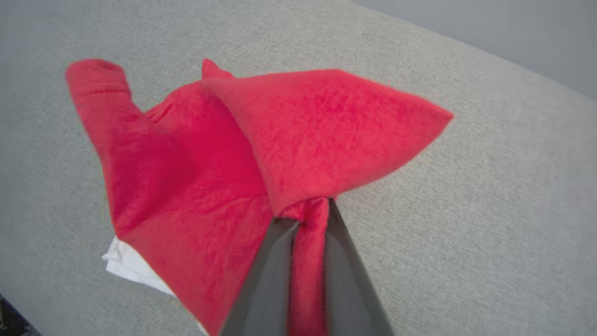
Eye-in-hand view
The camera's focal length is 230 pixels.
How much further from the lens than the spot at column 142, row 302 is the spot at column 437, row 151? A rough figure will do. -> About 3 cm.
Has the spot at column 473, row 99 got more than 40 cm of space between it and the camera? Return a boolean. -> False
Which has the larger distance to the camera, the spot at column 503, row 250 or the spot at column 479, row 40? -> The spot at column 479, row 40.
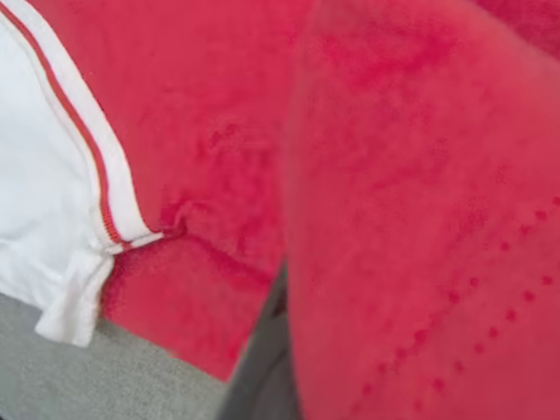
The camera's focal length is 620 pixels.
Has the spot at column 54, row 172 got more than 39 cm of space between it and the camera? Return a boolean. -> False
